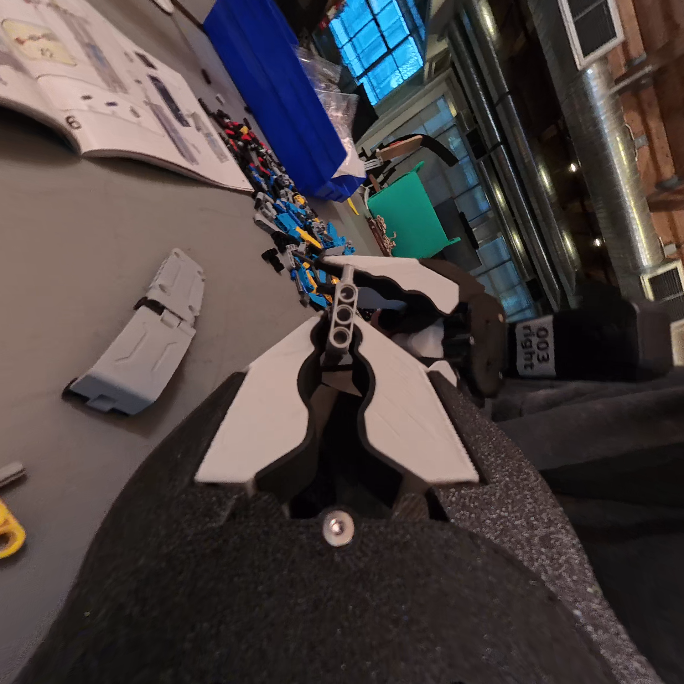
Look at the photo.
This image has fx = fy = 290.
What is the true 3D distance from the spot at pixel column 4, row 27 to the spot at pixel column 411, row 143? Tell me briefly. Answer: Roughly 1655 mm.
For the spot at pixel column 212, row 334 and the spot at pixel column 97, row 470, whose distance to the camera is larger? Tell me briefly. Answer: The spot at pixel column 212, row 334 is further.
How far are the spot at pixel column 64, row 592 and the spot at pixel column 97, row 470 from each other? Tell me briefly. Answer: Looks like 36 mm.
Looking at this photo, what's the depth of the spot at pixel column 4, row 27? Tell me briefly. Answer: About 146 mm.
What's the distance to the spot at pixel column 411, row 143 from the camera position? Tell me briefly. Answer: It's 1463 mm away.
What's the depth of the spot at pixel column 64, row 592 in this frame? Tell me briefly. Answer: The camera is 89 mm from the spot at pixel column 64, row 592.
